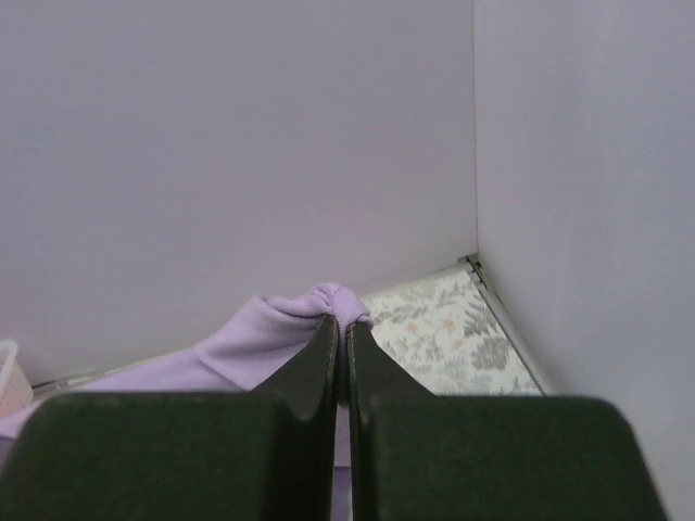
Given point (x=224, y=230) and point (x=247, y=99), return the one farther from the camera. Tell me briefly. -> That would be point (x=224, y=230).
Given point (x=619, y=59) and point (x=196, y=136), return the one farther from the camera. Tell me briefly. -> That would be point (x=196, y=136).
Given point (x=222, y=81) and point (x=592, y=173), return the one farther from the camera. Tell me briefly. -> That would be point (x=222, y=81).
